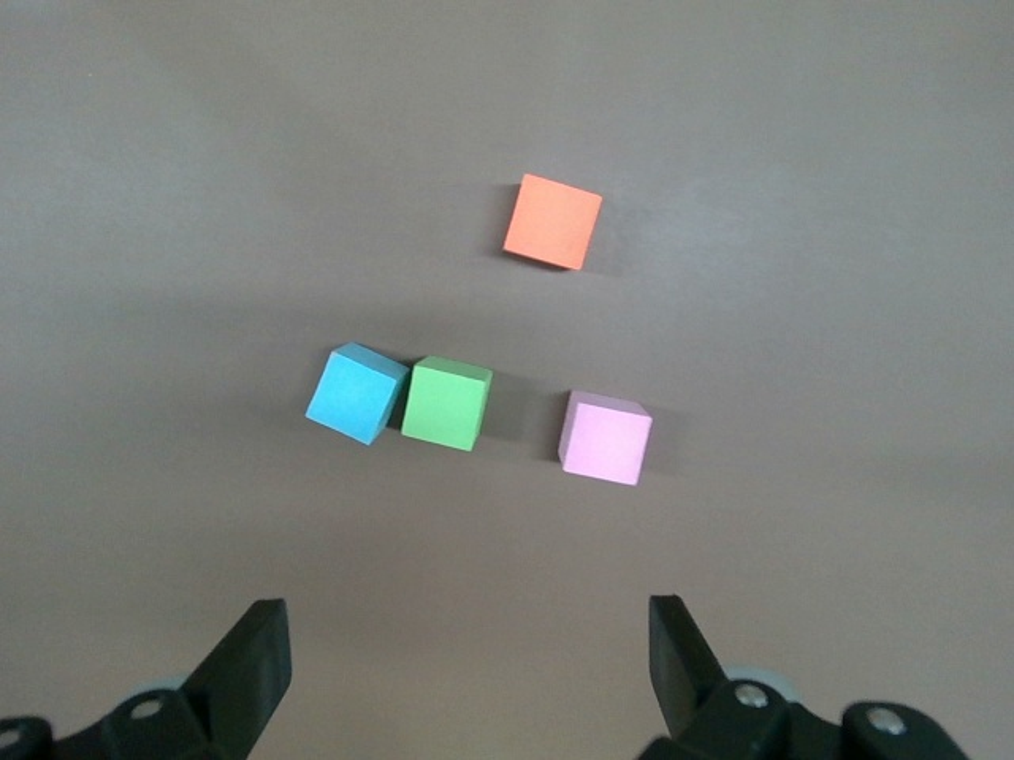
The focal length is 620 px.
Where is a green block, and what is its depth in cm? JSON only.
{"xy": [447, 404], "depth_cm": 49.9}
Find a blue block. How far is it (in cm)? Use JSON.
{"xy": [355, 393], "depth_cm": 50.0}
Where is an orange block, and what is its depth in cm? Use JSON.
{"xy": [553, 222], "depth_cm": 47.4}
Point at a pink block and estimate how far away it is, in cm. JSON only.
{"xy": [606, 440], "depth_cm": 50.4}
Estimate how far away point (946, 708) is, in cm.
60.1
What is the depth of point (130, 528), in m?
0.59
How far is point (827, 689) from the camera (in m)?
0.60
